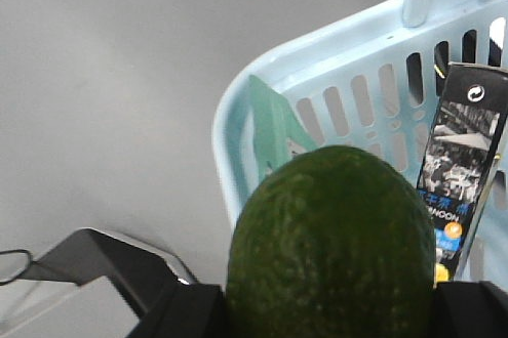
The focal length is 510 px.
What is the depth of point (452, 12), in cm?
29.5
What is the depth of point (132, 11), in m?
1.042
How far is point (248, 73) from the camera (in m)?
0.278
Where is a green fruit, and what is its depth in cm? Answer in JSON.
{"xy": [331, 262], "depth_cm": 10.2}
